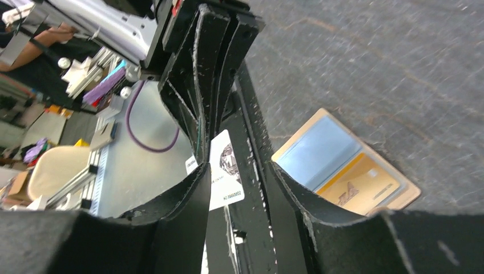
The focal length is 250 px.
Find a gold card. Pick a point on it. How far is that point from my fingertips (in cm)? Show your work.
Where the fingertips would meet: pixel (238, 166), depth ≈ 14.9 cm
Gold card: pixel (362, 185), depth ≈ 27.3 cm
Forward = object depth - fingertip depth = 27.3 - 14.9 = 12.4 cm
Right of the fingertips ≈ 13.6 cm
Down from the fingertips ≈ 3.6 cm
Distance = sqrt(forward^2 + right^2 + down^2) = sqrt(12.4^2 + 13.6^2 + 3.6^2) = 18.8 cm
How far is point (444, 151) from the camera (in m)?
0.248
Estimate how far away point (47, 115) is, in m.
4.850
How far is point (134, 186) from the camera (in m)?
0.568
